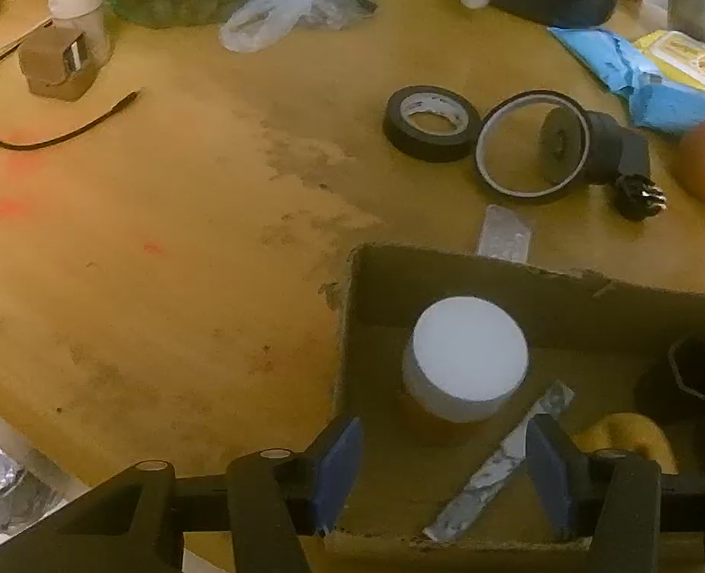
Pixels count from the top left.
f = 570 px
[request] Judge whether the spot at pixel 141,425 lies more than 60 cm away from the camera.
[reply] no
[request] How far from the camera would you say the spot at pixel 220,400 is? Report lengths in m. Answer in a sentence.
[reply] The z-distance from the camera to the spot at pixel 220,400 is 0.289 m.
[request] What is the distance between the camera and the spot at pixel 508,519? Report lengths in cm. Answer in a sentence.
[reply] The estimated depth of the spot at pixel 508,519 from the camera is 25.9 cm.
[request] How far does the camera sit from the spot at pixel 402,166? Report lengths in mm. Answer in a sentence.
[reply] The distance from the camera to the spot at pixel 402,166 is 397 mm.
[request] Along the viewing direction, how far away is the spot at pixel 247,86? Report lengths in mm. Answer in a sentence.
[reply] From the viewpoint of this photo, the spot at pixel 247,86 is 432 mm away.
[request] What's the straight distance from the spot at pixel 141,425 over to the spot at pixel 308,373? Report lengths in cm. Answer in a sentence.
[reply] From the spot at pixel 141,425 to the spot at pixel 308,373 it is 9.5 cm.
